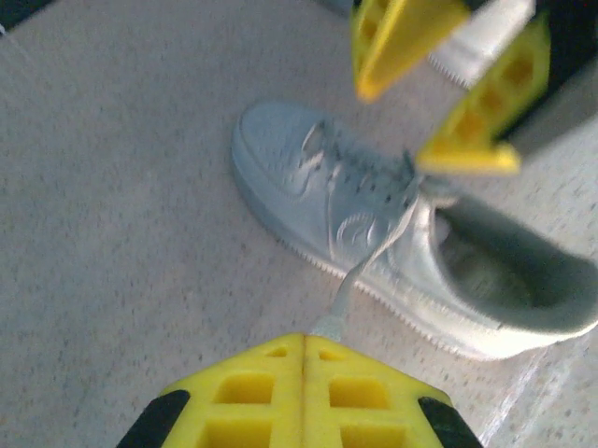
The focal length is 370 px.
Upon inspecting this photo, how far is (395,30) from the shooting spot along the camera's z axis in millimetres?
152

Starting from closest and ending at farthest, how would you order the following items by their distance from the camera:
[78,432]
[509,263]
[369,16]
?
[369,16] < [509,263] < [78,432]

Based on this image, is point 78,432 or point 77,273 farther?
point 77,273

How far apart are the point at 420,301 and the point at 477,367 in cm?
9.3

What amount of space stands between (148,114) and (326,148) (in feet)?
0.703

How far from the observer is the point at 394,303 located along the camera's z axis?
0.863 ft

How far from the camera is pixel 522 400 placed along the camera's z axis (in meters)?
0.259

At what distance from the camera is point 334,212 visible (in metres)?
0.257

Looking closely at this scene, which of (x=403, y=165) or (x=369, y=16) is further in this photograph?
(x=403, y=165)

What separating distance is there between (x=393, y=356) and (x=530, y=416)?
101 mm

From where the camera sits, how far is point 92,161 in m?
0.355

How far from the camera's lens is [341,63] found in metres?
0.382

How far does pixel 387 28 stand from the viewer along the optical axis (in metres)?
0.149

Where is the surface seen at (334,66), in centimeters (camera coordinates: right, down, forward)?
(3.8, -16.5, 38.1)

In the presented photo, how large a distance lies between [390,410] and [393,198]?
169mm

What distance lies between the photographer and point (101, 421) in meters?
0.271

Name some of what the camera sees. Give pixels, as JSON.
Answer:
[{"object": "lace", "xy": [349, 278]}]

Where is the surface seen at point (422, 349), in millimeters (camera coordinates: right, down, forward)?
(94, 96, 276)
